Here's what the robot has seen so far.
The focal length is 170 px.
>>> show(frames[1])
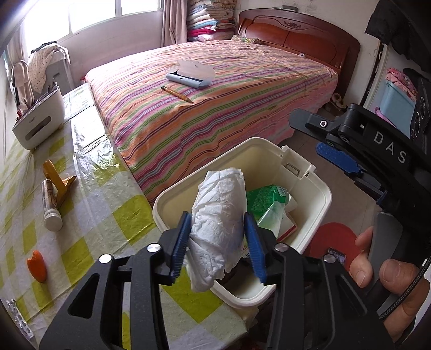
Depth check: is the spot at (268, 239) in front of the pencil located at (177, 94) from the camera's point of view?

yes

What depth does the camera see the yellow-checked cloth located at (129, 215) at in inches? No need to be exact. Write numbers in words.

seven inches

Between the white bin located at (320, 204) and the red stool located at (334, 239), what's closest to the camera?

the white bin

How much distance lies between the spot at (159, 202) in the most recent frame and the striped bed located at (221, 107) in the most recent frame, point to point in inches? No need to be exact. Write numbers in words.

twelve inches

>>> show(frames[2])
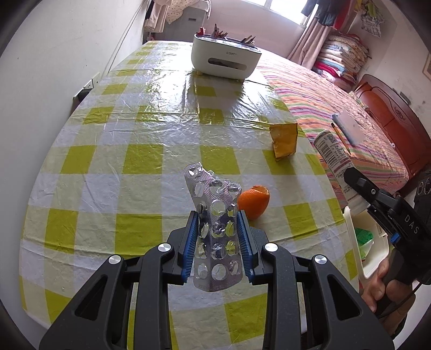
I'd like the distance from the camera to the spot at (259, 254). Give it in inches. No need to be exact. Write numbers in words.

three inches

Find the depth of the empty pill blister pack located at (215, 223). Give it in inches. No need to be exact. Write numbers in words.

four inches

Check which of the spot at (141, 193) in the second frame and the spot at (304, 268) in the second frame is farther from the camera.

the spot at (141, 193) in the second frame

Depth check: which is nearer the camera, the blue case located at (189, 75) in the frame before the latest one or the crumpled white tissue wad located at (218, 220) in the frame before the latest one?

the crumpled white tissue wad

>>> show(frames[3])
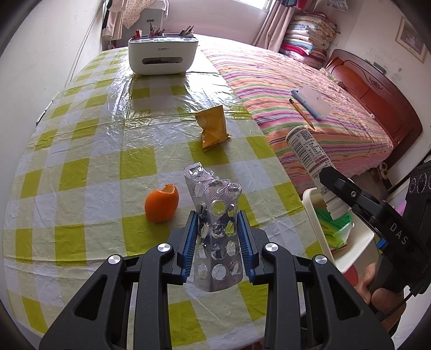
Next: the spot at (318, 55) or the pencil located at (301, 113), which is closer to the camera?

the pencil located at (301, 113)

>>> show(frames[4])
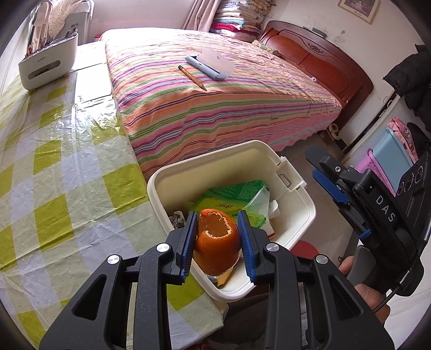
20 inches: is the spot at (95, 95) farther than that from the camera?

no

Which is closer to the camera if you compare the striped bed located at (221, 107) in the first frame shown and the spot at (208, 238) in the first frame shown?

the spot at (208, 238) in the first frame shown

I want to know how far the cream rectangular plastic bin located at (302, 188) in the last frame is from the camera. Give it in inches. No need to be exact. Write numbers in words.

ten inches

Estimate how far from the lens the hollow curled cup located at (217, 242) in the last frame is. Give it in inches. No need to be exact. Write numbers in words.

four inches

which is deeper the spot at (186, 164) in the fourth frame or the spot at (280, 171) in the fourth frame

the spot at (280, 171) in the fourth frame

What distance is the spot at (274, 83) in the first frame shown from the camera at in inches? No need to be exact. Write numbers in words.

twenty-one inches

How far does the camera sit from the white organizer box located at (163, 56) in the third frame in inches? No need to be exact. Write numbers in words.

thirteen inches

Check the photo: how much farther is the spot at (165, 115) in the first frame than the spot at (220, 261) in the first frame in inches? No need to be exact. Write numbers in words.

nine inches

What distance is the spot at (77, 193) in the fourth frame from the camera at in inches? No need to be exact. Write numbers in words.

six inches

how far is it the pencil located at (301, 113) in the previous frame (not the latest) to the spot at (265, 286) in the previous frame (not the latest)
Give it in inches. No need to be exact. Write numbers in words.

nineteen inches

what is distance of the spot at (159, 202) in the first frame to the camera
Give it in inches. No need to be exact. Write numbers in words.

seven inches

